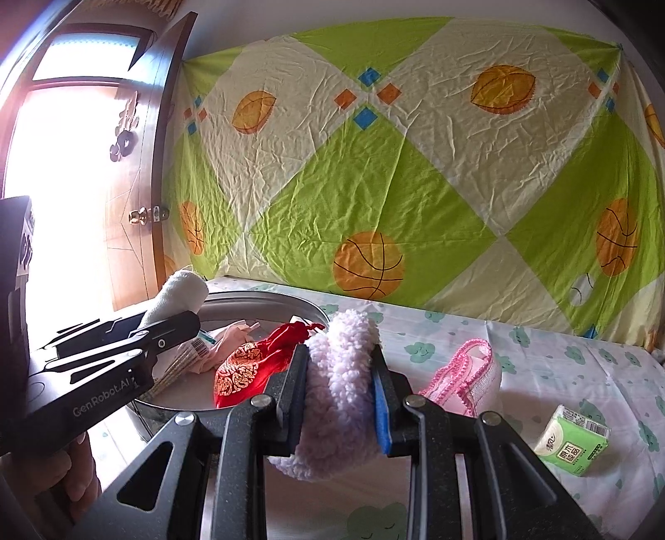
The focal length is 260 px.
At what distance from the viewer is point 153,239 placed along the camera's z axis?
2.346ft

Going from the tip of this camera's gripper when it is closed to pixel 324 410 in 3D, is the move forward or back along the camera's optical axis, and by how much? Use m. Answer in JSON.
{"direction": "back", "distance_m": 0.043}

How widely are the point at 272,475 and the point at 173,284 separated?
0.535ft

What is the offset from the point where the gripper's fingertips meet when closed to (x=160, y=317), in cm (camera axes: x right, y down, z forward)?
(-11.7, -1.6, 1.0)

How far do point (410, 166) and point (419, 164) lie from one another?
1.8cm

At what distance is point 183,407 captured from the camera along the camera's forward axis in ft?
0.672

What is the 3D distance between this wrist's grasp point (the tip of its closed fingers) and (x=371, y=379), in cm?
3.6

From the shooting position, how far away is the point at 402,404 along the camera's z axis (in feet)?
0.250

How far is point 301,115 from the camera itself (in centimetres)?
45.9

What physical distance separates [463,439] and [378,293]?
465mm

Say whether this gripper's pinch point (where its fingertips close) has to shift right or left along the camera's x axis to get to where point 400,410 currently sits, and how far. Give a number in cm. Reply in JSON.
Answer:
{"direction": "right", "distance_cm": 2.0}

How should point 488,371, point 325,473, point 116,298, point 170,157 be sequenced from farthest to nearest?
1. point 116,298
2. point 170,157
3. point 488,371
4. point 325,473

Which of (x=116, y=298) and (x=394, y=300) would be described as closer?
(x=394, y=300)

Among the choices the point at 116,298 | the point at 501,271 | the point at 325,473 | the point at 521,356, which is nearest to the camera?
the point at 325,473

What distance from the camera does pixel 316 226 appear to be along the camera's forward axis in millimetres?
518

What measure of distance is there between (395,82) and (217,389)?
1.840ft

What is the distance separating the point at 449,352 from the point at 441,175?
295 millimetres

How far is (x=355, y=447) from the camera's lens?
79mm

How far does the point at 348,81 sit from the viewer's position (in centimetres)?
39.9

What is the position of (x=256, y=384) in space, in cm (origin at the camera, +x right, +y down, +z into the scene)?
(-6.8, 8.5, 20.3)

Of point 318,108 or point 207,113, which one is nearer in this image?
point 318,108

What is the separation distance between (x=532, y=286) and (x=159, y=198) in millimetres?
1093

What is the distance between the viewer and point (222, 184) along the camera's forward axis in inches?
23.53

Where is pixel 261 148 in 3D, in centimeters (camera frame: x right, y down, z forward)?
(-17.4, -32.4, 52.0)

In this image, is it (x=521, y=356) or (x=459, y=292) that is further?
(x=459, y=292)

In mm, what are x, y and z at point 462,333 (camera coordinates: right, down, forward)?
(220, 82, 398)

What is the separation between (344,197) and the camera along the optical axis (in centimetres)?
47.6
